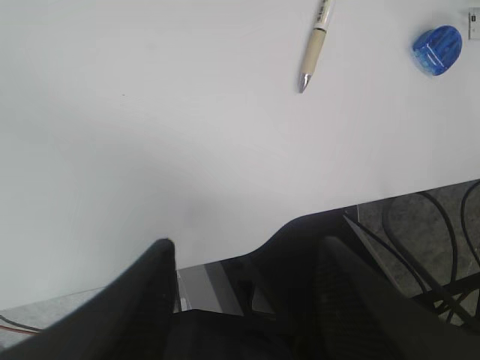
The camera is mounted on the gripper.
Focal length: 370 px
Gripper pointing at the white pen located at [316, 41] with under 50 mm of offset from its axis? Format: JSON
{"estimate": false}
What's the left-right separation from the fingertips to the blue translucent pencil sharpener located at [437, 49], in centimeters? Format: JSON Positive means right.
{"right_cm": 17.3}
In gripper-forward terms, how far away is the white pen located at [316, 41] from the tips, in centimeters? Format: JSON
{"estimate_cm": 23.3}
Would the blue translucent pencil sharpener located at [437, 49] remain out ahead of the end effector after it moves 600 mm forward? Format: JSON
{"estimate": false}
